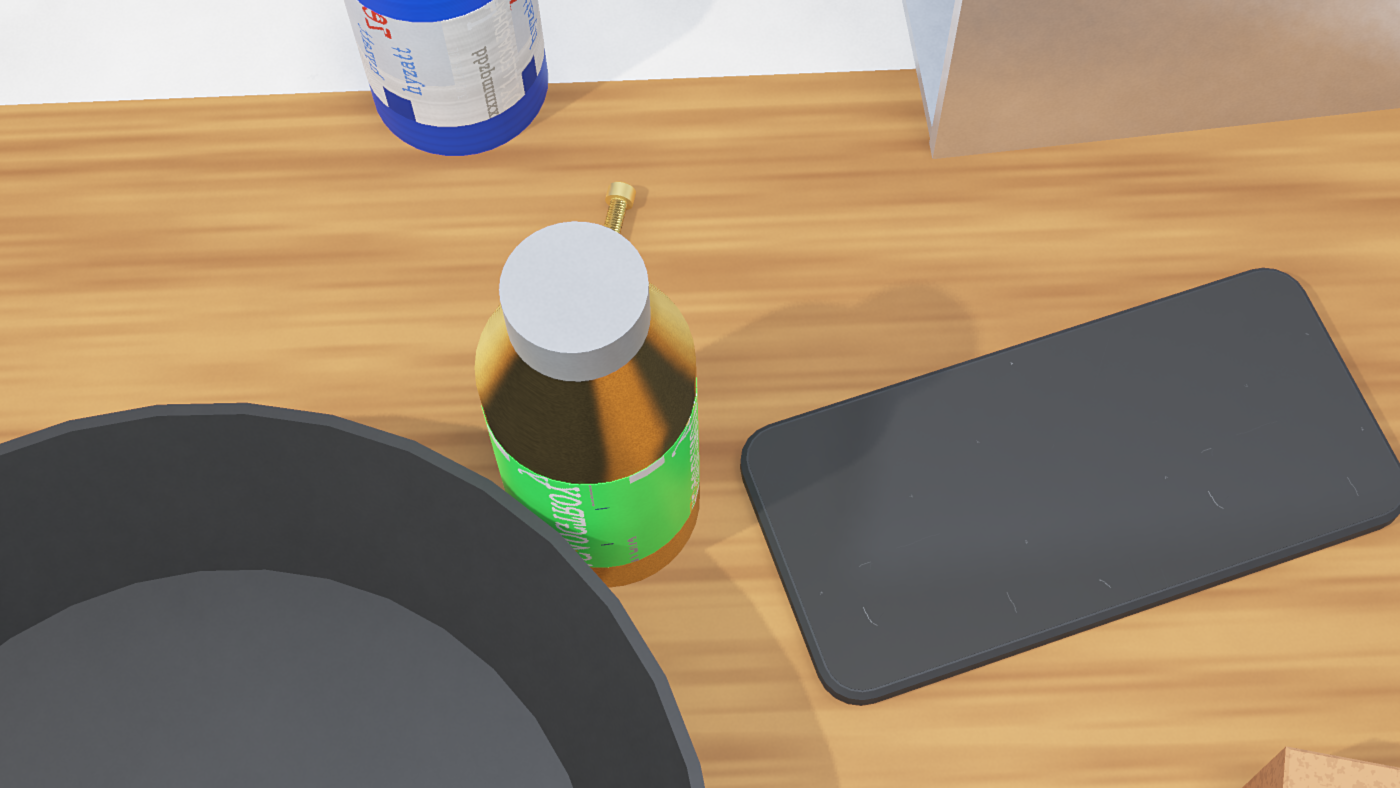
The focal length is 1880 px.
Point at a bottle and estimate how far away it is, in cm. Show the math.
Position in the image: (593, 399)
Endpoints: (483, 410), (697, 399)
Size in the image = √((697 - 483)² + (410 - 399)²) = 214 px
True size ≈ 4.6 cm
Depth = focal length · true size / size in the image = 1880 · 4.6 / 214 = 40.4 cm
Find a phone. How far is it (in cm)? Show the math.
Position in the image: (1066, 483)
Endpoints: (780, 578), (1353, 381)
Size in the image = √((1353 - 780)² + (578 - 381)²) = 606 px
True size ≈ 15.7 cm
Depth = focal length · true size / size in the image = 1880 · 15.7 / 606 = 48.7 cm
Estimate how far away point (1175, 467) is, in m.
0.47
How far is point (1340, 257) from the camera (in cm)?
50.8
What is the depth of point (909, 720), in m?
0.46
